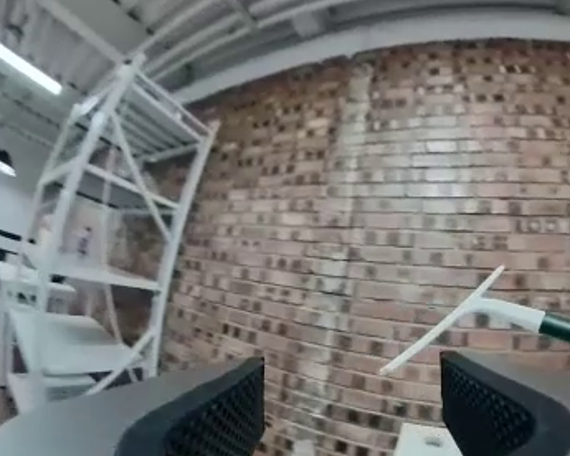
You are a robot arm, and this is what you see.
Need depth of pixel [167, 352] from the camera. Approximately 46.5 inches.
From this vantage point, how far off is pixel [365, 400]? Approximately 26.1 inches.
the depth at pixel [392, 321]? Approximately 27.5 inches.
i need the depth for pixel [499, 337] Approximately 19.9 inches.
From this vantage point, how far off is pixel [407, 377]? Approximately 24.4 inches.
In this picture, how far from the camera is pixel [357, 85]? Approximately 42.7 inches.
